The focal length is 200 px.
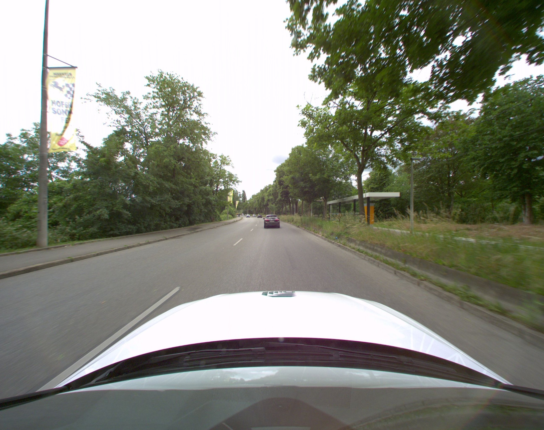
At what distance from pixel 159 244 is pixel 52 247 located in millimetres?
3999

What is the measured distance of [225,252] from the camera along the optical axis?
27.2 ft

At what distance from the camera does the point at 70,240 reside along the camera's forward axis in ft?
37.2

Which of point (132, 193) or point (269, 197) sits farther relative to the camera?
point (269, 197)

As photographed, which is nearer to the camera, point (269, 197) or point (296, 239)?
point (296, 239)

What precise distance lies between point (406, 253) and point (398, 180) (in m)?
33.1

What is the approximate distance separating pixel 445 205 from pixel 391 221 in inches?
298

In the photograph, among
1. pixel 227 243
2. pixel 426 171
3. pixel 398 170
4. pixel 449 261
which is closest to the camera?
pixel 449 261

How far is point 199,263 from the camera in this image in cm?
643

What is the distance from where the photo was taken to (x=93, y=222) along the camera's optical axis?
39.8 ft

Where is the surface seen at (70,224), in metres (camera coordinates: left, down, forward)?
(12.21, 0.63, 12.10)

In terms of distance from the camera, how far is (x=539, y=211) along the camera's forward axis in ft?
57.4

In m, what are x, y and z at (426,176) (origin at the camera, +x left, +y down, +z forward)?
(-17.75, -4.37, 23.96)

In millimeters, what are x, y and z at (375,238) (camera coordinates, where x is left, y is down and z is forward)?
(-3583, 875, 7280)

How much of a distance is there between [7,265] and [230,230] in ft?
49.4

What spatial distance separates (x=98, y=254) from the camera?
320 inches

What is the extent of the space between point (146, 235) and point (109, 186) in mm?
3808

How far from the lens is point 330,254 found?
24.7 ft

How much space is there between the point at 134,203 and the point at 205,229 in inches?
328

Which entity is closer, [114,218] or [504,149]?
[114,218]

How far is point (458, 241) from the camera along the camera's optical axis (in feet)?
17.0

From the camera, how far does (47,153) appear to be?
8.80m

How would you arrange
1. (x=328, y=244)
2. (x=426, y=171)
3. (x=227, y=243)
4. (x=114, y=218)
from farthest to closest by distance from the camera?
(x=426, y=171), (x=114, y=218), (x=227, y=243), (x=328, y=244)
